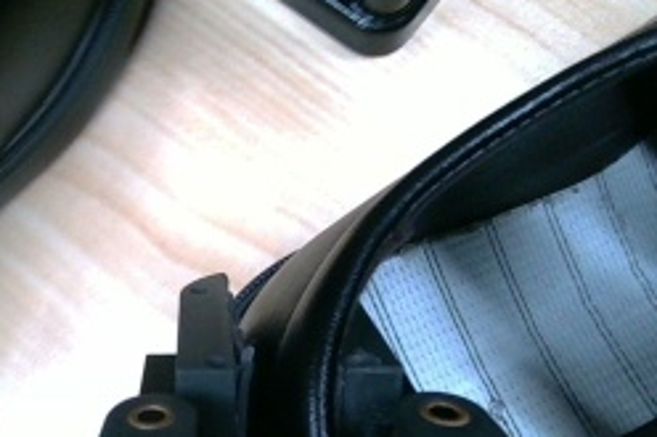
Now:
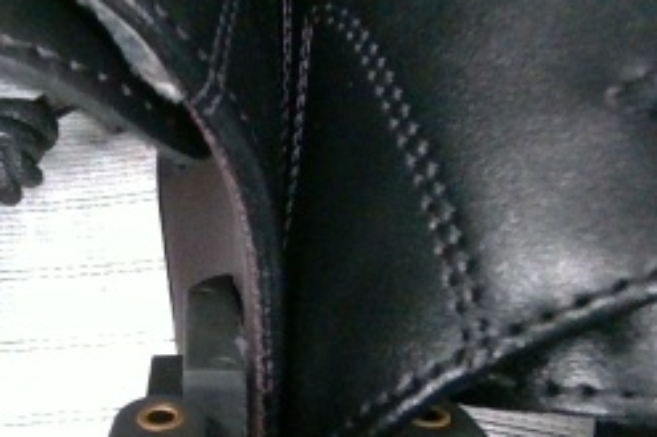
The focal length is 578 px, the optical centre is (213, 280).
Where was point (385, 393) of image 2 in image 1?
moved
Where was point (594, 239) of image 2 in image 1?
out of view
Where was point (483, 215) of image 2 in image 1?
out of view
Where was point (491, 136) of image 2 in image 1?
out of view
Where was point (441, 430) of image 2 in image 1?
on the gripper
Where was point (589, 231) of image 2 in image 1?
out of view
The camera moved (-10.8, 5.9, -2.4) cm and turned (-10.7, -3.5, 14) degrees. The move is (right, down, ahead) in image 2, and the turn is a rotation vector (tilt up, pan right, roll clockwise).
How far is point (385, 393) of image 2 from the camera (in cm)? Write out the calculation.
Same point in image 1: it moved, so can't triangulate
Estimated depth ≈ 6.6 cm
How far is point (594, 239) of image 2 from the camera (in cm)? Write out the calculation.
Same point in image 1: out of view, so can't triangulate
Estimated depth ≈ 5.6 cm
